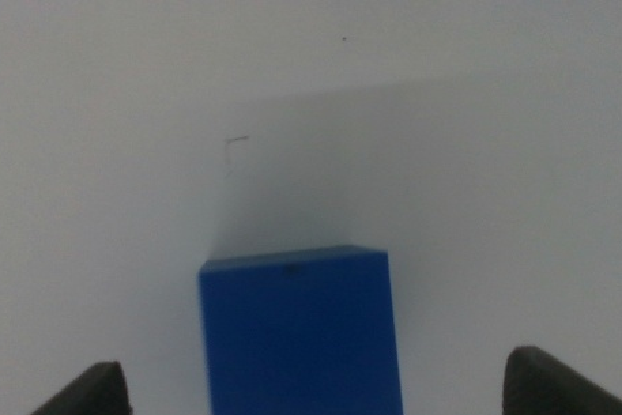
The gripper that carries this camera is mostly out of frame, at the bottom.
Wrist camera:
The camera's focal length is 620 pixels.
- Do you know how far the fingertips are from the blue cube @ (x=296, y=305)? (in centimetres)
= 5.0
